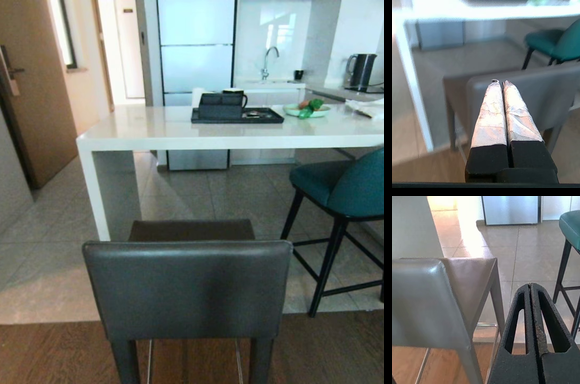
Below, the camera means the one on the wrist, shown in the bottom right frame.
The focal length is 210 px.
**Point (407, 247) is how far from the camera? Answer in metres.**
1.21 meters

**Depth of point (463, 214) minus depth of point (420, 336)? Answer in metres.**
2.54 meters

**How far is point (571, 282) to point (480, 219)? Answer in metres.**
1.65 meters

**Roughly how far is point (463, 214) from point (570, 229) in the actual scene? Answer in metres.**
2.41 meters

**Of the two, point (570, 229) and point (419, 307), which one is farther back?**
Point (570, 229)

